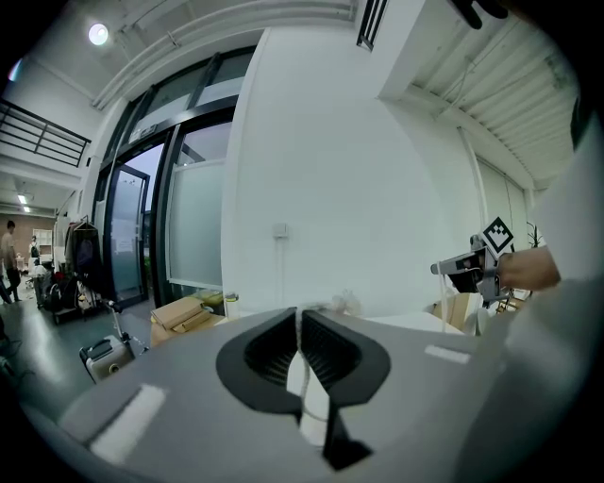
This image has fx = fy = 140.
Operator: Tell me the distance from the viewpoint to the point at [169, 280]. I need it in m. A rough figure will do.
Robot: 1.17m, roughly.
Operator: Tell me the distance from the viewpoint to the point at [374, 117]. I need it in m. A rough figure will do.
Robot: 0.83m, roughly.
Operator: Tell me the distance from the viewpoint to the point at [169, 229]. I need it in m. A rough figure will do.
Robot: 1.19m, roughly.
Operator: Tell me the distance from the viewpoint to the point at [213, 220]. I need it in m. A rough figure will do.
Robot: 1.19m, roughly.
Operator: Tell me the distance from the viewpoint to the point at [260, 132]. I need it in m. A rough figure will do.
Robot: 0.84m, roughly.
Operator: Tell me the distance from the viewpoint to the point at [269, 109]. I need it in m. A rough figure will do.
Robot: 0.84m, roughly.
